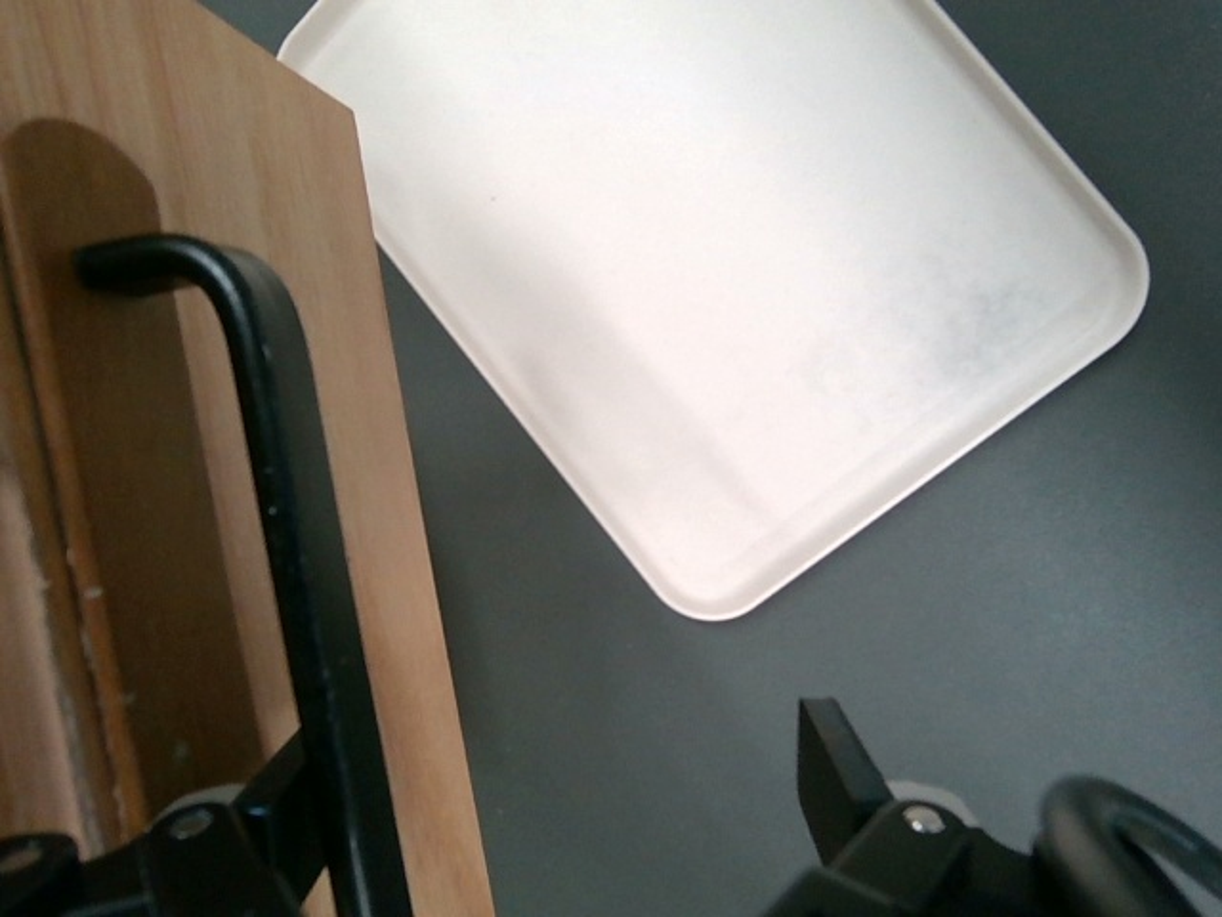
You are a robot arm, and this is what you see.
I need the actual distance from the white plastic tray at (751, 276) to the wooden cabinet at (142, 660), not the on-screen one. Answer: approximately 11.9 in
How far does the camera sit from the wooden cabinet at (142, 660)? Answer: approximately 5.0 in
